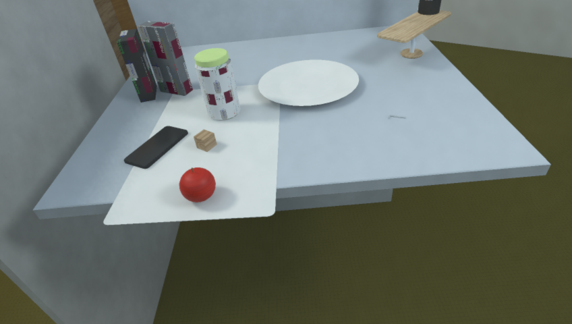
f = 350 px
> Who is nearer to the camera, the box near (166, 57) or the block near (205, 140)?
block
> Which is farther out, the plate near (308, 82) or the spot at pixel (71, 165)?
plate near (308, 82)
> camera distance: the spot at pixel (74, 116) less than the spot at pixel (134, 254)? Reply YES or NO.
YES
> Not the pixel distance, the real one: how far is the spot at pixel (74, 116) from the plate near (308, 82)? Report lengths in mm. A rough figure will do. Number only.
687
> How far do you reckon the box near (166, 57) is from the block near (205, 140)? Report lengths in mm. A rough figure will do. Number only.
314
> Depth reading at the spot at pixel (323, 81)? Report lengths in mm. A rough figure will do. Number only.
944
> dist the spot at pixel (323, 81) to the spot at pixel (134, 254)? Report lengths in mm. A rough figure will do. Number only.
943
